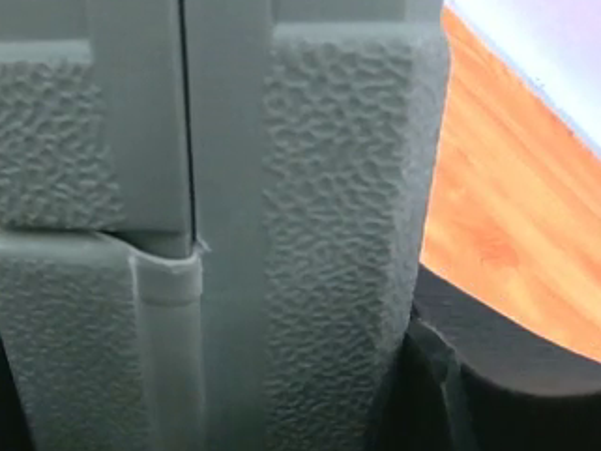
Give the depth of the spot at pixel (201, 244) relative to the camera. 7.0 centimeters
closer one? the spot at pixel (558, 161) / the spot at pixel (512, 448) the spot at pixel (512, 448)
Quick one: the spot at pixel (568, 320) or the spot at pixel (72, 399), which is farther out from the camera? the spot at pixel (568, 320)
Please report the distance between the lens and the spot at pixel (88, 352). 7.8 centimeters
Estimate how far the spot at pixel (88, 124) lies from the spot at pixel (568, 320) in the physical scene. 48.9 centimeters
